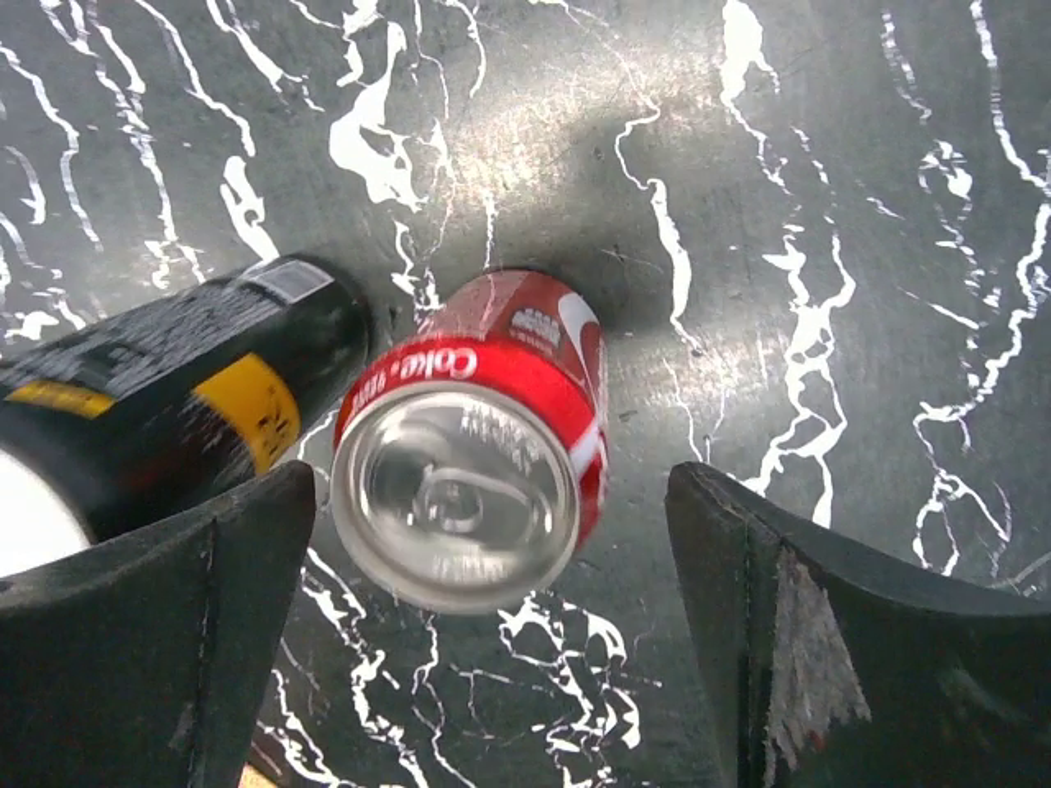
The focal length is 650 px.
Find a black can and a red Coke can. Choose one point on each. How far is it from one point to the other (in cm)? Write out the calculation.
Black can: at (155, 409), depth ~ 13.2 cm
Red Coke can: at (468, 468), depth ~ 13.3 cm
Gap across the image ~ 6.6 cm
Depth gap = 13.3 - 13.2 = 0.1 cm
Total distance = sqrt(gap across the image**2 + depth gap**2) = sqrt(6.6**2 + 0.1**2) = 6.6 cm
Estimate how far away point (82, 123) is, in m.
0.231
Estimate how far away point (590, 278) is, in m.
0.231
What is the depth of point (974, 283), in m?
0.218
